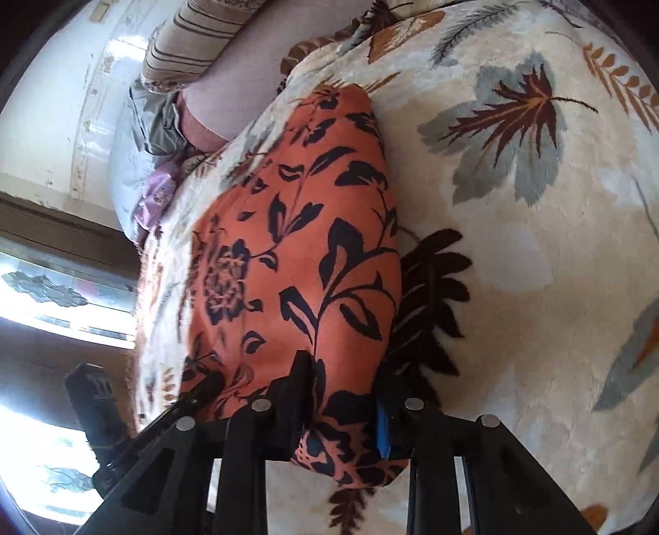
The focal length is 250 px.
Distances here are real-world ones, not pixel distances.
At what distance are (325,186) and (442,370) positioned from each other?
119mm

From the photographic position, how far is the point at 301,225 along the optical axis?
0.454 feet

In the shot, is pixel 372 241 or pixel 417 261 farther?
pixel 417 261

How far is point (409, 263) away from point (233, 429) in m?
0.13

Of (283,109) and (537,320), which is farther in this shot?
(283,109)

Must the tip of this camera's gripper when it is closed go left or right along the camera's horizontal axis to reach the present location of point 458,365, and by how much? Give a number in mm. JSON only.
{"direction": "right", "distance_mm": 63}

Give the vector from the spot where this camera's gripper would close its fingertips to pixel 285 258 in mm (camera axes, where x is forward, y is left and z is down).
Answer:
(15, 29, -55)

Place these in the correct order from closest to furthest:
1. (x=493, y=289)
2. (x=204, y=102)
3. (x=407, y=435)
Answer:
(x=407, y=435)
(x=493, y=289)
(x=204, y=102)

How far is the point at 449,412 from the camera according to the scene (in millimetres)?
111

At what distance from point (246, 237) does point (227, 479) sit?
0.528 feet

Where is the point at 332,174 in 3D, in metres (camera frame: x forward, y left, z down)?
(0.132, 0.001, -0.065)

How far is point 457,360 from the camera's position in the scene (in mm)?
117

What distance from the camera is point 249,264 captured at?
17.0 centimetres

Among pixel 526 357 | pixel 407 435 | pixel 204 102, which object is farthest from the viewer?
pixel 204 102

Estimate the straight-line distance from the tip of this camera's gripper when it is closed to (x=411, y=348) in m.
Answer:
0.04

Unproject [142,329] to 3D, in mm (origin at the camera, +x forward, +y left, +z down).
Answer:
(594, 575, 119)

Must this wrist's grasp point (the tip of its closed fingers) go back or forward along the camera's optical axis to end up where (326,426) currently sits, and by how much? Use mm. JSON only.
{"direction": "back", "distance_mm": 34}

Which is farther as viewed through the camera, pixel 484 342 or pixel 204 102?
pixel 204 102

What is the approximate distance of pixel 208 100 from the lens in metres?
0.38

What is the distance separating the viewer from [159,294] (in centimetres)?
50.3

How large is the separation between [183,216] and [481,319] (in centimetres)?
60.7

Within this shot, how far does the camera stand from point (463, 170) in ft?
0.45

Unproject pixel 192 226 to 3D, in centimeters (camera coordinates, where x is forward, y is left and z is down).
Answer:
(43.6, 28.1, -12.6)

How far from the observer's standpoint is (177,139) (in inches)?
18.58

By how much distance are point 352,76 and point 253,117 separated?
0.938 feet

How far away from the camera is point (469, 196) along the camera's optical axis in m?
0.13

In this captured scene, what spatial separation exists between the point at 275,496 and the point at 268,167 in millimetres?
276
